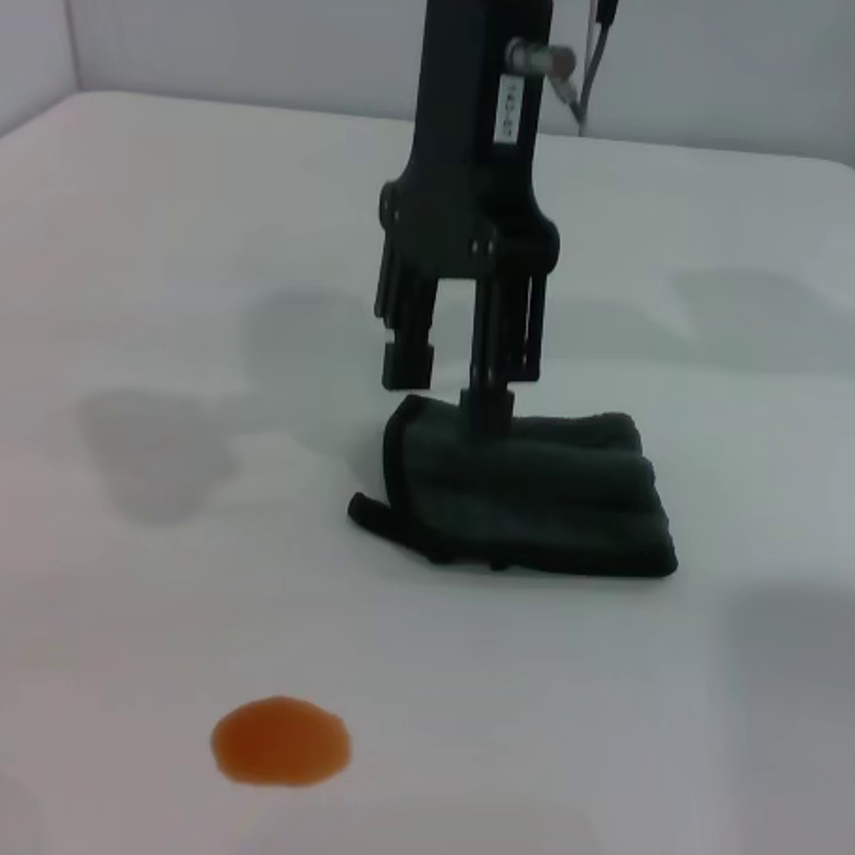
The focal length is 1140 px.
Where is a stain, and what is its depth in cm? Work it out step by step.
Pixel: (277, 741)
Endpoints: (211, 742), (350, 742)
Size in pixels = 350 − 211 = 139 px
True size ≈ 4.2 cm
Depth = focal length × true size / size in pixels = 1140 × 4.2 / 139 = 34.4 cm
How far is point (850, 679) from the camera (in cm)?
39.1
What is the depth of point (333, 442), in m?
0.496
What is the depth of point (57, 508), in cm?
44.7
